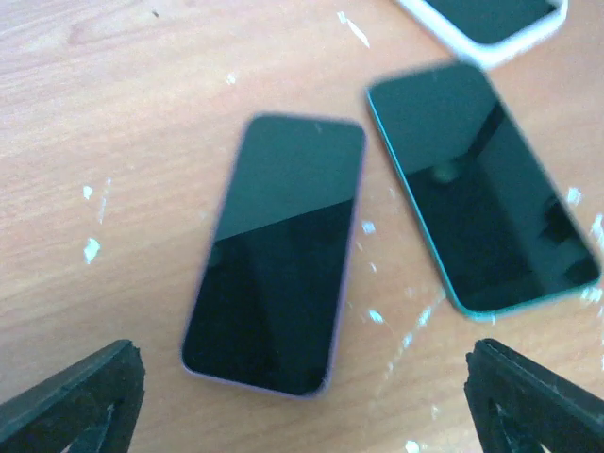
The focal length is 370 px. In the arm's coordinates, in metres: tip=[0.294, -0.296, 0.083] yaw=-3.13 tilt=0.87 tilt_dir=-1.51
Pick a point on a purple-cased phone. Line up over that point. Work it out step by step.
Purple-cased phone: pixel (279, 251)
Where the gripper would land: (313, 377)
Error right in the image ≈ -0.016 m
Error up in the image ≈ 0.059 m
Image right, in the arm's axes = (cos(yaw), sin(yaw)) = (cos(-3.13), sin(-3.13)) = (-1.000, -0.012)
Image up, in the arm's axes = (-sin(yaw), cos(yaw)) = (0.012, -1.000)
Move = error right × image right + error up × image up = -0.016 × (-1.000, -0.012) + 0.059 × (0.012, -1.000) = (0.017, -0.059) m
Goal = tip + move = (0.294, -0.296) + (0.017, -0.059) = (0.311, -0.355) m
Distance to move = √(0.017² + (-0.059)²) = 0.061 m
Lined up already (within 0.02 m)? 0.061 ≥ 0.02, so no
